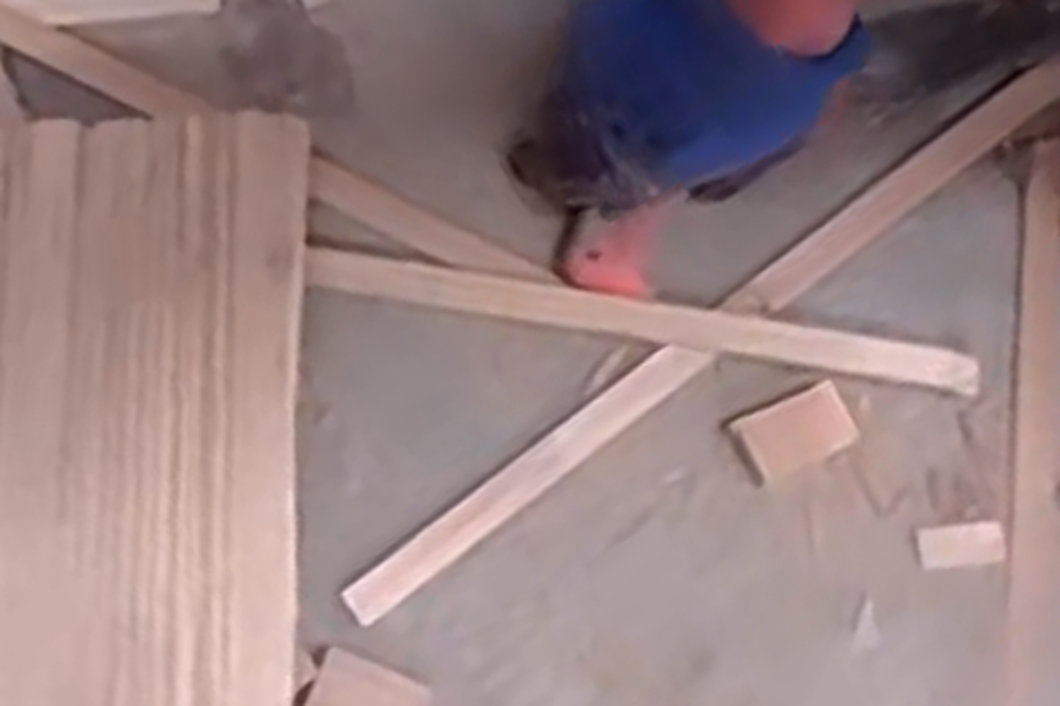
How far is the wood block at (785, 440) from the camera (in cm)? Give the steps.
Edges: (742, 459), (851, 410)
Physical size ≈ 4.8 cm
Apparent size = √((851 − 742)² + (459 − 410)²) = 120 px
Focal length ≈ 1650 px
Distance from the camera = focal length × physical size / apparent size = 1650 × 4.8 / 120 = 66.0 cm
